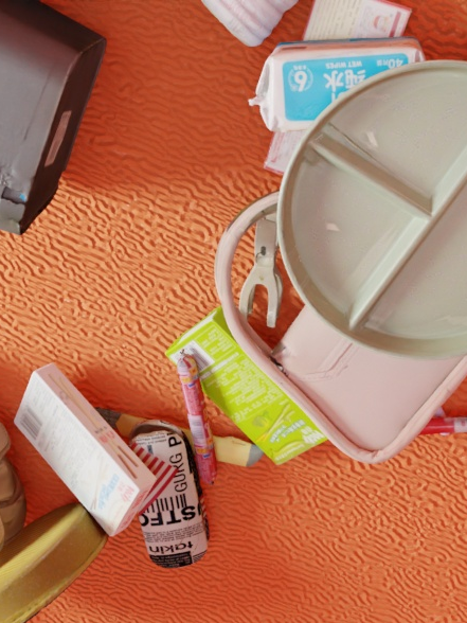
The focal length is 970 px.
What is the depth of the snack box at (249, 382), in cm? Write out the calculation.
Edge pixels: (191, 328), (297, 456)
Real span parallel to the image plane ≈ 15.4 cm
Apparent span = √((297 - 191)² + (456 - 328)²) = 166 px
Depth = focal length · real span / apparent span = 970 · 15.4 / 166 = 90.0 cm
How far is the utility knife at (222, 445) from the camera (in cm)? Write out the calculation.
Edge pixels: (105, 420), (263, 454)
Real span parallel to the image plane ≈ 15.9 cm
Apparent span = √((263 - 105)² + (454 - 420)²) = 162 px
Depth = focal length · real span / apparent span = 970 · 15.9 / 162 = 95.2 cm
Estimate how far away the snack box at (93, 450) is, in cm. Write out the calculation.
Edge pixels: (26, 386), (138, 511)
Real span parallel to the image plane ≈ 16.0 cm
Apparent span = √((138 - 26)² + (511 - 386)²) = 168 px
Depth = focal length · real span / apparent span = 970 · 16.0 / 168 = 92.4 cm
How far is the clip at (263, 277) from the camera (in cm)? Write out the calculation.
Edge pixels: (270, 213), (248, 315)
Real span parallel to the image plane ≈ 9.3 cm
Apparent span = √((270 - 248)² + (315 - 213)²) = 104 px
Depth = focal length · real span / apparent span = 970 · 9.3 / 104 = 86.7 cm
